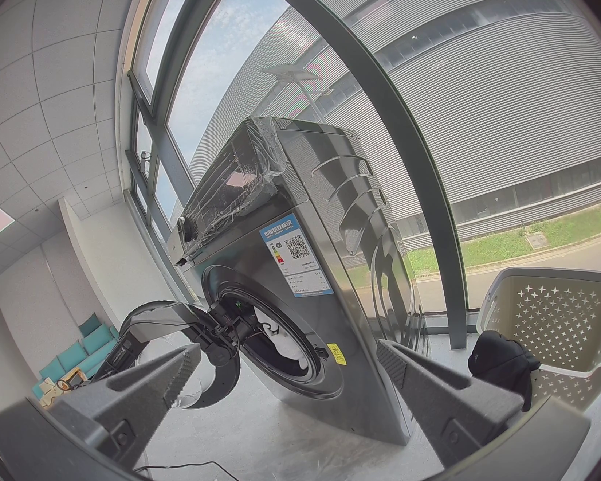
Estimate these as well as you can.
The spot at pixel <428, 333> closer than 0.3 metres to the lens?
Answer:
No.
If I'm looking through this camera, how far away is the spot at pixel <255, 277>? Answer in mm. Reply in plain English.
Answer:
Looking through the camera, the spot at pixel <255, 277> is about 311 millimetres away.
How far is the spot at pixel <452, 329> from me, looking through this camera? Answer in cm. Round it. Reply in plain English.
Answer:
The spot at pixel <452, 329> has a depth from the camera of 52 centimetres.
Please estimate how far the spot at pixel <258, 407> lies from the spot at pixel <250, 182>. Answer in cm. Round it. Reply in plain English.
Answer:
Going straight from the spot at pixel <258, 407> to the spot at pixel <250, 182> covers 100 centimetres.
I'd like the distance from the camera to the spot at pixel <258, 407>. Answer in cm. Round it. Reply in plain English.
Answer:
The spot at pixel <258, 407> appears at a camera distance of 70 centimetres.
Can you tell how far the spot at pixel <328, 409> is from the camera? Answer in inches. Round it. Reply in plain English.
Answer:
From the lens, the spot at pixel <328, 409> is about 16 inches away.
